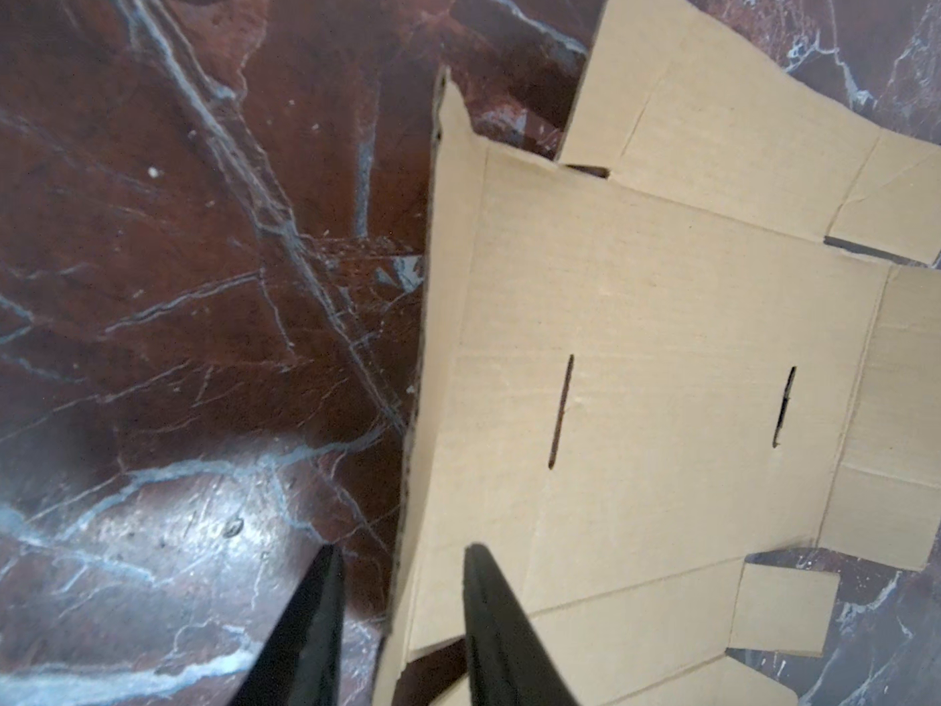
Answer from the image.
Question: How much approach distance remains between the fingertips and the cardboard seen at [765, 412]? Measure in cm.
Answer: 10.8 centimeters.

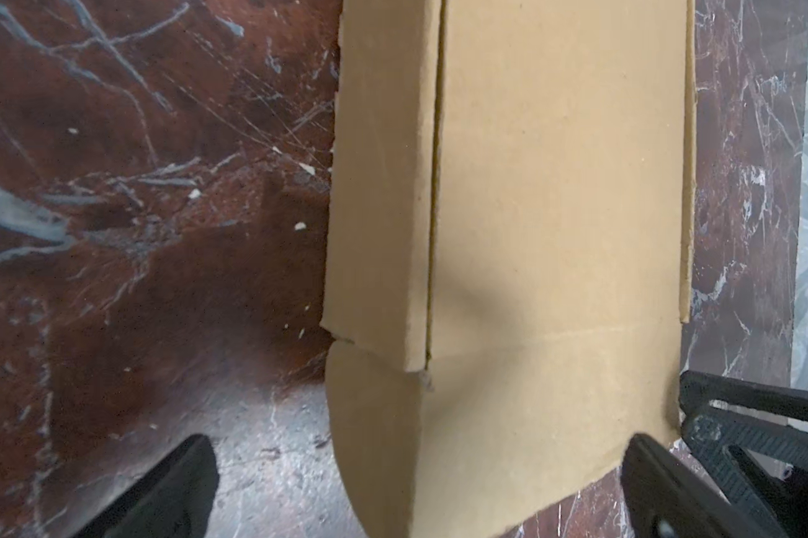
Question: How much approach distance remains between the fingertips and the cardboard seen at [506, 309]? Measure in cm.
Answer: 3.2 centimeters.

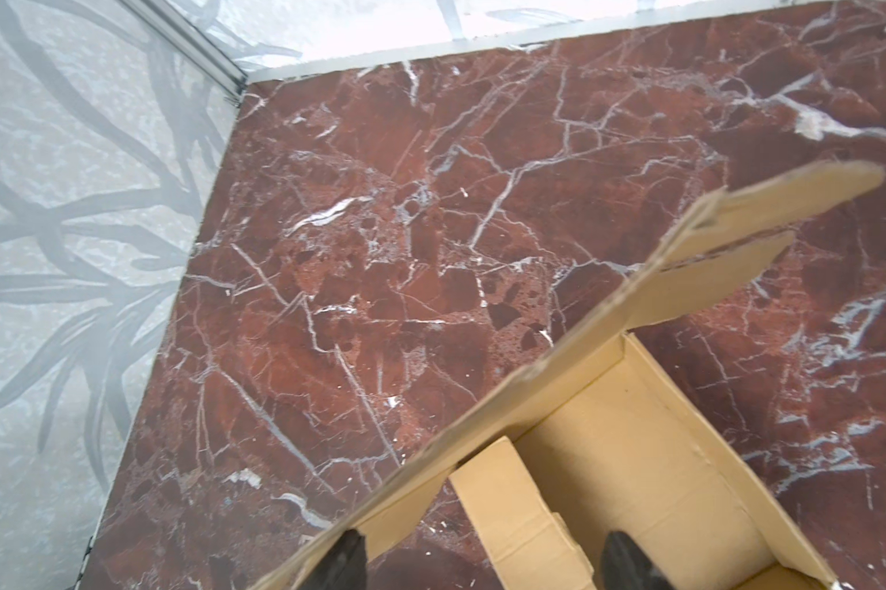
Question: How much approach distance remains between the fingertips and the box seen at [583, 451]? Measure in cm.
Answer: 16.2 centimeters.

